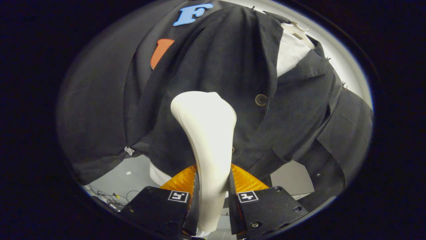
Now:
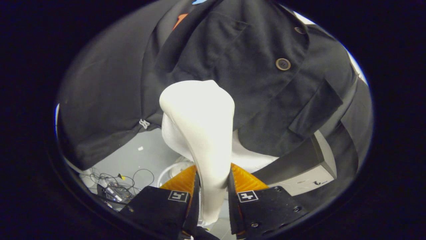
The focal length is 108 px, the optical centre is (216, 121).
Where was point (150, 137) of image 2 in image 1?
[136, 163]
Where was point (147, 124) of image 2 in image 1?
[132, 151]
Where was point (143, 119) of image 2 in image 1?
[128, 146]
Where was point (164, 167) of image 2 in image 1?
hidden
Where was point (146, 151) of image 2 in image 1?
[134, 175]
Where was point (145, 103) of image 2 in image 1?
[128, 132]
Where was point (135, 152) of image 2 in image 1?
[124, 175]
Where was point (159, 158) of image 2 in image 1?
[147, 182]
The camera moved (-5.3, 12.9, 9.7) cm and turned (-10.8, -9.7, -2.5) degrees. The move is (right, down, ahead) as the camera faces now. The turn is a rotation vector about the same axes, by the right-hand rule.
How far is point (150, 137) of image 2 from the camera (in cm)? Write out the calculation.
Match in image 1: (136, 163)
Lens distortion: too large to triangulate
Depth by eye ≈ 106.7 cm
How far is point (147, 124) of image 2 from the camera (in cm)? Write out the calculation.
Match in image 1: (132, 151)
Lens distortion: too large to triangulate
Depth by eye ≈ 109.0 cm
